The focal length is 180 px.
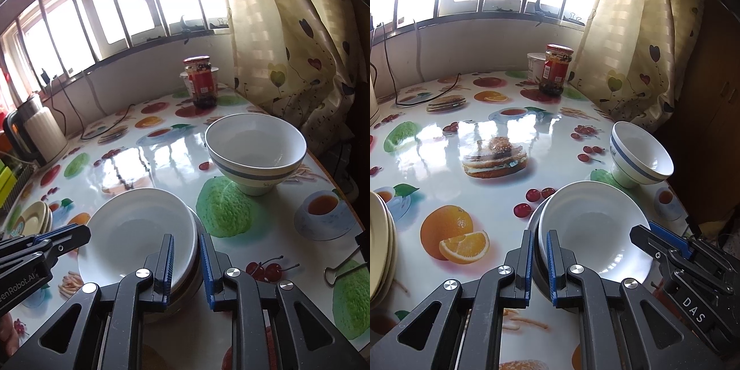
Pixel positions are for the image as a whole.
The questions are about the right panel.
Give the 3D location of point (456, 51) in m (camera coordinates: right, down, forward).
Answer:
(-0.295, -0.432, 0.368)

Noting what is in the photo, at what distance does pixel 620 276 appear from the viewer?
13.5cm

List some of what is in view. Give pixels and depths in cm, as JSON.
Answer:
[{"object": "white plate", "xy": [593, 230], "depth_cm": 15.3}]

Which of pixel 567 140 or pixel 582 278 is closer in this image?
pixel 582 278

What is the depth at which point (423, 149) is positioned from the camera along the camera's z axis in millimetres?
214

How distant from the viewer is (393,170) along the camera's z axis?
17.7cm

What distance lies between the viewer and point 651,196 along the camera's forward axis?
273 millimetres

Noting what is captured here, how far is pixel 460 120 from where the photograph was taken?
27.4 centimetres

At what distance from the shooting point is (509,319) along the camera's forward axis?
12.4 centimetres

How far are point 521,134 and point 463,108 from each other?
152 mm

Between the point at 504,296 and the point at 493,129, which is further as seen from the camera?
the point at 493,129

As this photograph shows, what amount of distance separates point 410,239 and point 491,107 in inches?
11.37

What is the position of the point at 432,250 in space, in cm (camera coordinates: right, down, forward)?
(-12.7, 6.9, 14.1)

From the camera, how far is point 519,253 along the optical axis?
88mm

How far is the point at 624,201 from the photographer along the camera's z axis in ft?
0.52

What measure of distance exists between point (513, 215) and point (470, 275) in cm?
8.3

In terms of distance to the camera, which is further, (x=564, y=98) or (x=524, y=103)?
(x=564, y=98)

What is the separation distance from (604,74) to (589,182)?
510 mm
